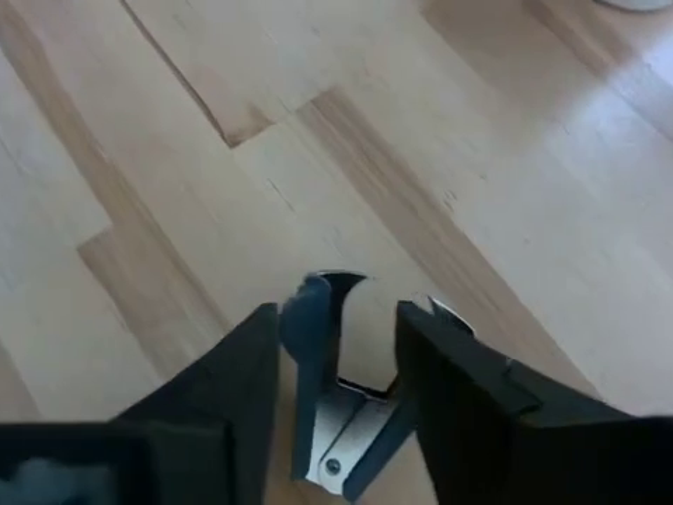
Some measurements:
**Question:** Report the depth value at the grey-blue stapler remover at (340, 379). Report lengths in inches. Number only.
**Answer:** 5.0

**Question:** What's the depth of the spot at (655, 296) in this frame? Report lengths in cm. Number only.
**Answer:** 14.8

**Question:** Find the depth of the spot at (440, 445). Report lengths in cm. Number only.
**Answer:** 8.2

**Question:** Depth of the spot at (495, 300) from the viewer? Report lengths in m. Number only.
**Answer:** 0.142

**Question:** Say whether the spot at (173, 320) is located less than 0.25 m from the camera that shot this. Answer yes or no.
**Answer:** yes

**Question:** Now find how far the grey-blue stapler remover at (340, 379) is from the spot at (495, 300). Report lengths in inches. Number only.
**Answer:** 2.1

